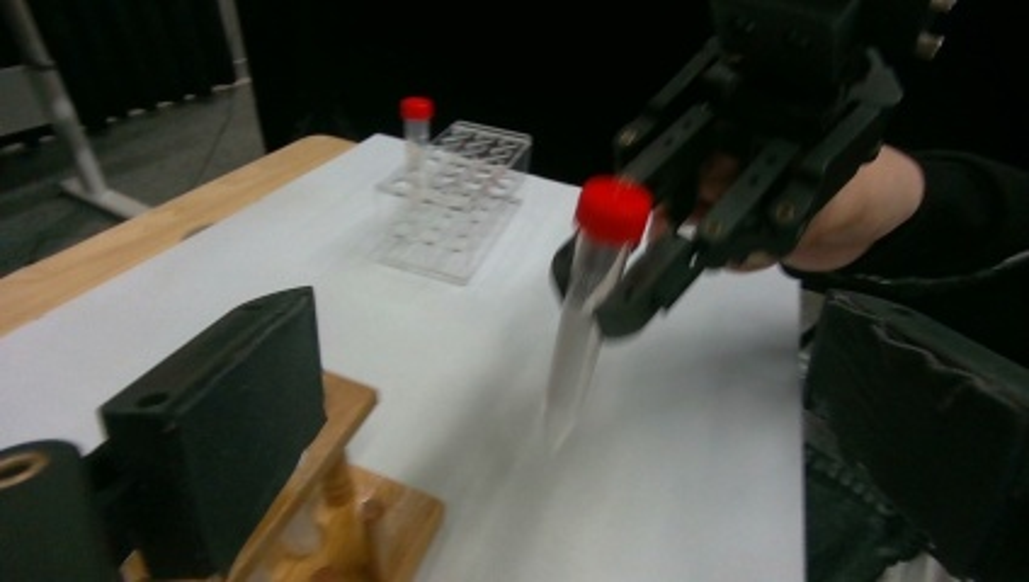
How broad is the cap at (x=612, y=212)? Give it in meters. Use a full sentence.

A grasp on the cap at (x=612, y=212) requires a jaw opening of about 0.020 m.

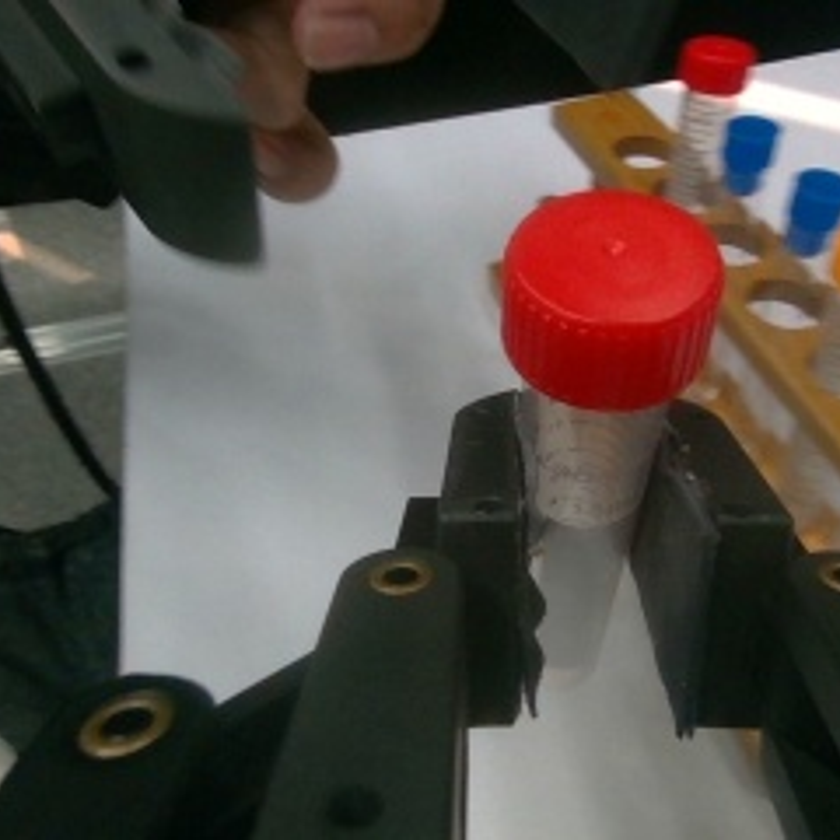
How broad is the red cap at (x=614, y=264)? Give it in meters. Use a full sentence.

A grasp on the red cap at (x=614, y=264) requires a jaw opening of about 0.016 m.

